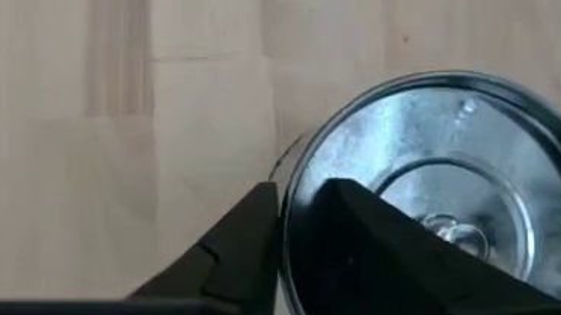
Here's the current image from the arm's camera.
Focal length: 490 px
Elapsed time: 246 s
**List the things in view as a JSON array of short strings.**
["round silver metal object", "dark gripper fingers", "pale wooden surface"]

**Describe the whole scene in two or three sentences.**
A shiny, round, silver metal object, which looks like a pot lid or container top, sits on a pale wooden surface. It is on the right side of the view and runs past the edge of the photo. Dark gripper fingers reach in from the bottom and overlap it.

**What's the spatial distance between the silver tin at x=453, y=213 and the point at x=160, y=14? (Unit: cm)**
About 11 cm.

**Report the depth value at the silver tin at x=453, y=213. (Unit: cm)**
About 11 cm.

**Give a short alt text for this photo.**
Dark gripper at a round silver metal object on wood

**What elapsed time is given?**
246 s

